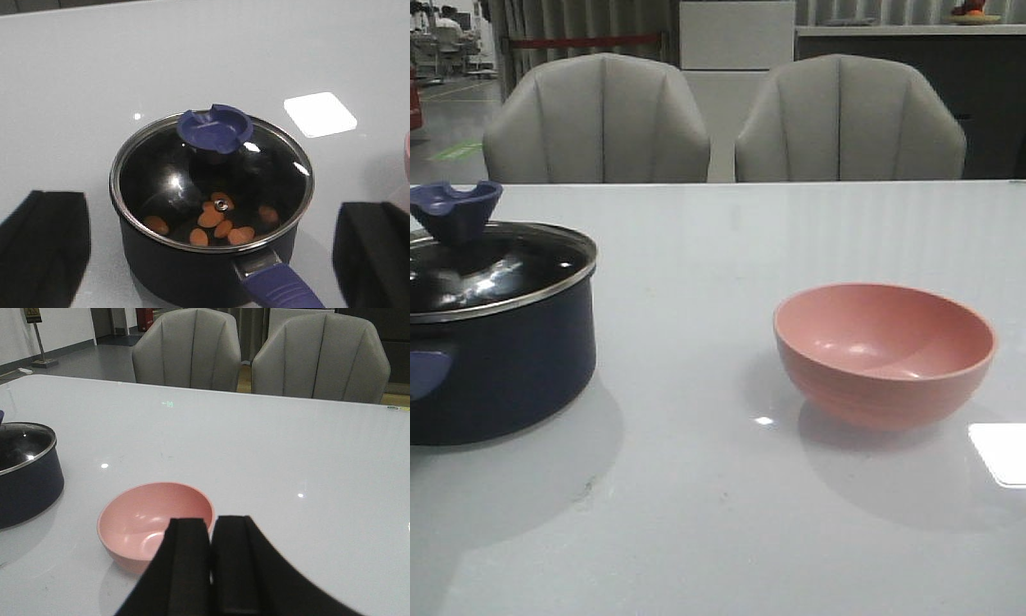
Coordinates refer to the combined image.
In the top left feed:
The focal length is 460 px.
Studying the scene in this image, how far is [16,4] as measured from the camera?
1.217 metres

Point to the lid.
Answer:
[213, 183]

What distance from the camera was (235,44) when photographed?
29.72 inches

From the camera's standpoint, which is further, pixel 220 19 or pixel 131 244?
pixel 220 19

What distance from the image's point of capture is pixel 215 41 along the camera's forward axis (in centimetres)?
76.2

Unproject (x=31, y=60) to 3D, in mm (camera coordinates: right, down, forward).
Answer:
(-265, -142, 707)

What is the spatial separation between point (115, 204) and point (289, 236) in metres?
0.138

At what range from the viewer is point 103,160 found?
0.542 m

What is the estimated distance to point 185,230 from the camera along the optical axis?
14.58 inches

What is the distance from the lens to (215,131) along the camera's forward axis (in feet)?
1.233

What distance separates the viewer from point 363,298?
0.306 ft

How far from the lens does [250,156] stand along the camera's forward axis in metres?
0.404

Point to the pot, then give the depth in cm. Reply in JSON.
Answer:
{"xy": [194, 268], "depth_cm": 36.3}

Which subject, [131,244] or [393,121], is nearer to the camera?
[131,244]

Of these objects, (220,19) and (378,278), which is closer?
(378,278)

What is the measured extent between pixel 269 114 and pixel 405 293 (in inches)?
21.04

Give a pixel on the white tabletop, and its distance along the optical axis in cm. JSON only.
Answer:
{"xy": [52, 102], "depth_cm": 62.8}

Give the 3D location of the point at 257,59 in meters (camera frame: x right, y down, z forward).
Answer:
(0.081, -0.148, 0.719)

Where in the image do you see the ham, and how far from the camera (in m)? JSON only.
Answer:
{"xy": [219, 230], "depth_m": 0.368}

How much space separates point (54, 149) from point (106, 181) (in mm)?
87

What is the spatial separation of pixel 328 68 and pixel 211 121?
379 millimetres
